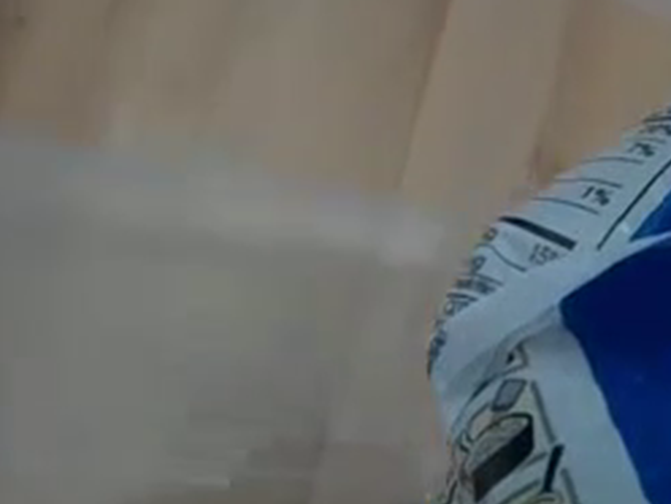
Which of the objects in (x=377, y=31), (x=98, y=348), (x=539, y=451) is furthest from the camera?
(x=377, y=31)

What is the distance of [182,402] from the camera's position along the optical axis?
29.4cm

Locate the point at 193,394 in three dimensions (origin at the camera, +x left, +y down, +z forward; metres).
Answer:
(0.044, 0.046, 0.295)

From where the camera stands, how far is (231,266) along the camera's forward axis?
1.012 ft

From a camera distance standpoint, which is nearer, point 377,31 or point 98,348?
point 98,348

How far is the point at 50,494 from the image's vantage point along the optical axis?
11.05 inches

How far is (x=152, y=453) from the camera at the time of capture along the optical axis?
0.29m

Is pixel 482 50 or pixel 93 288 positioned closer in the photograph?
pixel 93 288

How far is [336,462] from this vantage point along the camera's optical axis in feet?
0.97

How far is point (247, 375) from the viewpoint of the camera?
300 millimetres

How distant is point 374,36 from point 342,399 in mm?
136

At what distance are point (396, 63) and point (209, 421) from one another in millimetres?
147

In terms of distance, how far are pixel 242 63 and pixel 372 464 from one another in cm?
14.6

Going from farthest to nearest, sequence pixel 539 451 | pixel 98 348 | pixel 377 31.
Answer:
pixel 377 31
pixel 98 348
pixel 539 451

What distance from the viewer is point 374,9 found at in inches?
13.51

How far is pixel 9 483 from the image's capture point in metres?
0.28

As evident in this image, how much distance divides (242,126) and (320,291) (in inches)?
2.47

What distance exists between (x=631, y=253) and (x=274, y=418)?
0.23 m

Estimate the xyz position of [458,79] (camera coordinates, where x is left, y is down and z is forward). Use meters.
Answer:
(-0.048, -0.066, 0.343)

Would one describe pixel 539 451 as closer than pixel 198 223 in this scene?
Yes

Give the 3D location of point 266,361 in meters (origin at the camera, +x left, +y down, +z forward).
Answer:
(0.022, 0.037, 0.302)

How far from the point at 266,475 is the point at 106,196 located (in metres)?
0.10

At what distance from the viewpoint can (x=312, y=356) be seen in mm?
305
